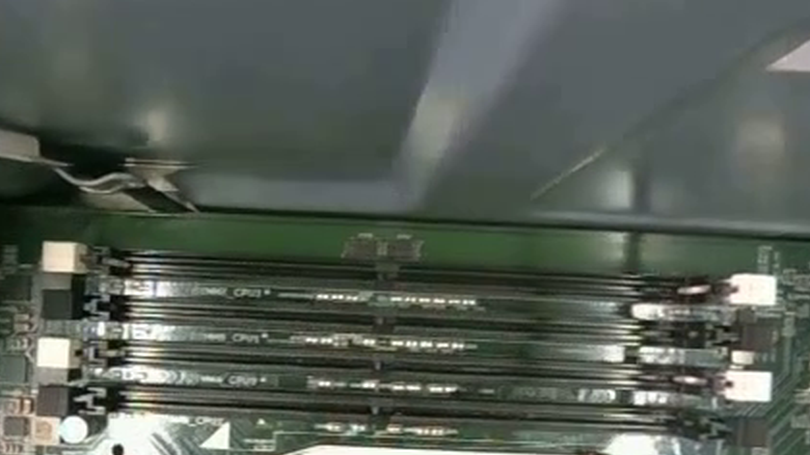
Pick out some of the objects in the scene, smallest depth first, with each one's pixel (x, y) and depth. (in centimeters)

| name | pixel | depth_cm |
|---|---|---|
| cylindrical capacitor | [74, 428] | 17.2 |
| black RAM slot | [199, 330] | 17.9 |
| black RAM slot | [635, 288] | 17.9 |
| black RAM slot | [224, 315] | 17.9 |
| black RAM slot | [519, 374] | 18.0 |
| black RAM slot | [382, 413] | 18.0 |

